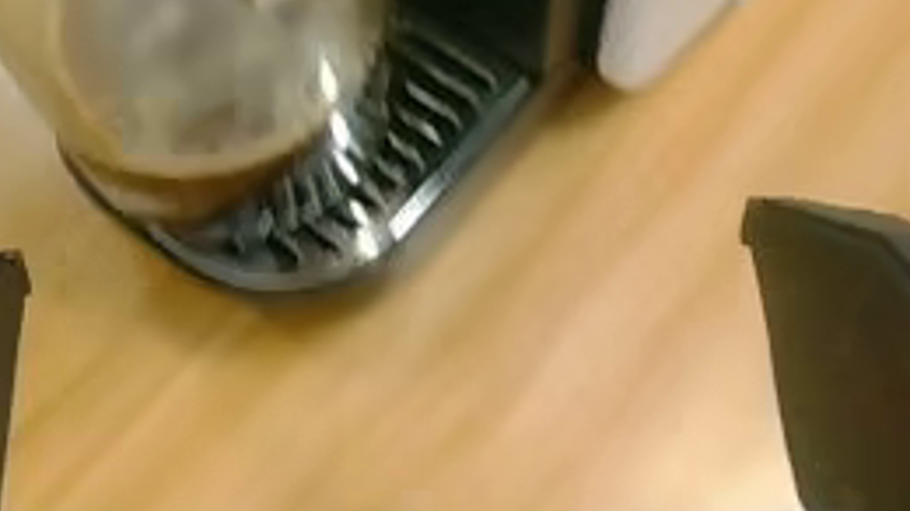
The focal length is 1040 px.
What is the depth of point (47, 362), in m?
0.222
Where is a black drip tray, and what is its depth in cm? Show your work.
Location: (435, 106)
Opposite edges: (200, 274), (509, 64)
Size in pixels = √((509 − 200)² + (274 − 64)²) = 374 px
Physical size ≈ 7.7 cm
Distance from the camera = focal length × physical size / size in pixels = 1040 × 7.7 / 374 = 21.4 cm
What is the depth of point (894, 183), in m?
0.226
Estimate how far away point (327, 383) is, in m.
0.216
